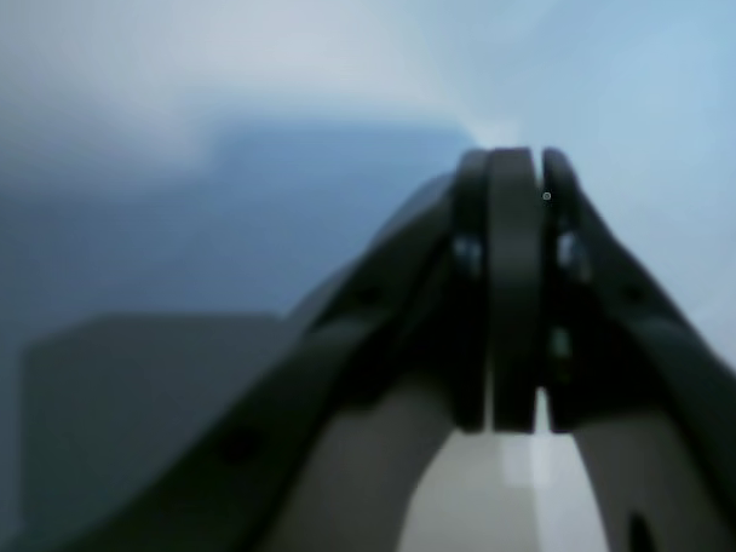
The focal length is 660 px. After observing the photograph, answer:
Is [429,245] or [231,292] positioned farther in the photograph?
[231,292]

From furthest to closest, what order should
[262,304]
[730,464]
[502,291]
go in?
[262,304] > [502,291] > [730,464]

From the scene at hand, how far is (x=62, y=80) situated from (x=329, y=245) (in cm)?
5.8

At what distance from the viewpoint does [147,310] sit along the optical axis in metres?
0.135

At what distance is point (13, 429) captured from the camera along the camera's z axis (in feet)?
0.464

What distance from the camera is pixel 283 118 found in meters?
0.127

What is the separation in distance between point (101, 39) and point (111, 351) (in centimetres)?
5.8

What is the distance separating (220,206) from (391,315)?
0.059 metres

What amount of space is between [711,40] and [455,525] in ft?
0.342

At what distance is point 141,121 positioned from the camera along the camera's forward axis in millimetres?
132

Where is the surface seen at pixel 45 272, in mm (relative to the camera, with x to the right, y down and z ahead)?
(-58, -1, 138)

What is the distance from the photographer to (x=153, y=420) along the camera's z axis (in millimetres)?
136

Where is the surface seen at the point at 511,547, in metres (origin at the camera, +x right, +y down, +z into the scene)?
(0.027, 0.051, 0.123)

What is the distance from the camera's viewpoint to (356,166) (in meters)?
0.125

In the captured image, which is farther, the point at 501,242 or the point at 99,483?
the point at 99,483

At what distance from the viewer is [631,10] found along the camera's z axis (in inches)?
4.53

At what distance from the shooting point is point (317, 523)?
6.9 cm

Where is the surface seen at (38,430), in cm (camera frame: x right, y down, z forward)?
(-6.0, 2.9, 14.1)

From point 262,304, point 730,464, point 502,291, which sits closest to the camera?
point 730,464

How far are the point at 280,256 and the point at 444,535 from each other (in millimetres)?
60

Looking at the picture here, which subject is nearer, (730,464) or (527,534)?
(730,464)

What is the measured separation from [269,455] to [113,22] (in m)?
0.098

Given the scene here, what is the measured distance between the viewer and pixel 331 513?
0.072 m
